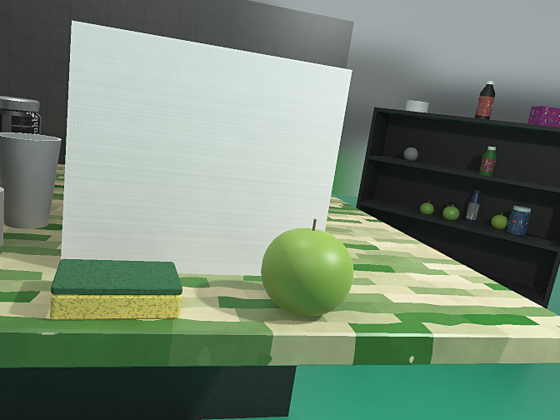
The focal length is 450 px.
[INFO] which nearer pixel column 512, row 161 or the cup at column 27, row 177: cup at column 27, row 177
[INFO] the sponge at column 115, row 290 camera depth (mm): 330
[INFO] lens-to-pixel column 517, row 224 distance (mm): 1932
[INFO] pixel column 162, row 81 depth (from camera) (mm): 402
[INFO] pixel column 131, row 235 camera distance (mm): 425
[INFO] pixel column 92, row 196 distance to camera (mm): 406
